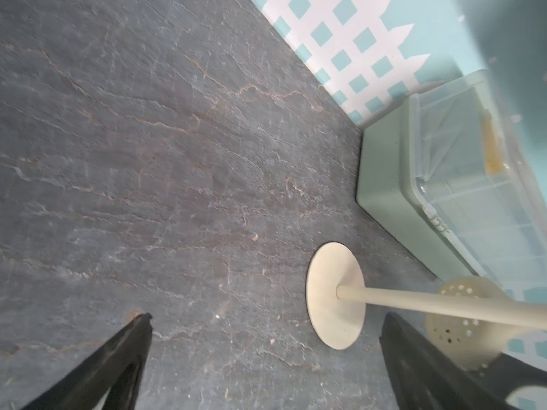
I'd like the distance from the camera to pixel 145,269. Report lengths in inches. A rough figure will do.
8 in.
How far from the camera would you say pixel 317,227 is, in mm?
360 mm.
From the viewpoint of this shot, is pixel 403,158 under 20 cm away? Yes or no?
No.
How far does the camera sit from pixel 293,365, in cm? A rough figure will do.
28 cm.
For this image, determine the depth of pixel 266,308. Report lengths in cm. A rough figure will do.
27 cm.
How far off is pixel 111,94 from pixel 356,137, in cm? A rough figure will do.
44 cm.
